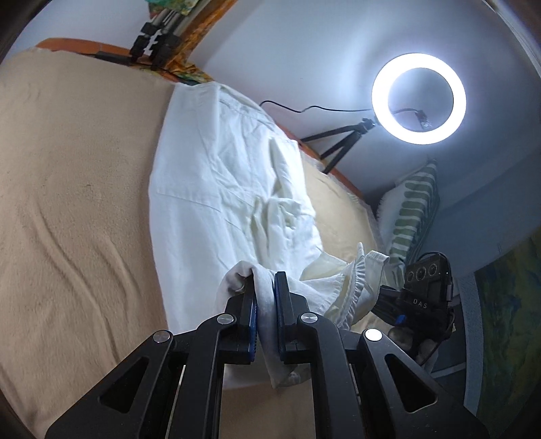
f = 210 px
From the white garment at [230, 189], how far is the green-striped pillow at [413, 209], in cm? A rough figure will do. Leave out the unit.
84
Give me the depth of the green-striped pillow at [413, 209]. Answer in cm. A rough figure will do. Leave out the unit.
74
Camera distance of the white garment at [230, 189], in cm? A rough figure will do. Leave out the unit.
23
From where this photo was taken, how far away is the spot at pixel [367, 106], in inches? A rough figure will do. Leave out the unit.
17
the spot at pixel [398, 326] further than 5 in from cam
yes
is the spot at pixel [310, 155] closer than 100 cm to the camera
yes
